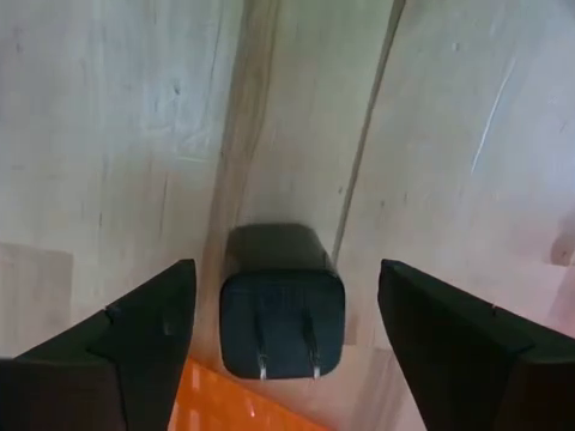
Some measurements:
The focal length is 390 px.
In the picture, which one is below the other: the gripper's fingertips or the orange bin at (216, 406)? the orange bin at (216, 406)
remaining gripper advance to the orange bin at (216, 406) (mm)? 8 mm
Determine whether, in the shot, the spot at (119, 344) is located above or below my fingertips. below
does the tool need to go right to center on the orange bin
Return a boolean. false
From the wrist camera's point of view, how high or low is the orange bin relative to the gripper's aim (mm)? down by 57 mm
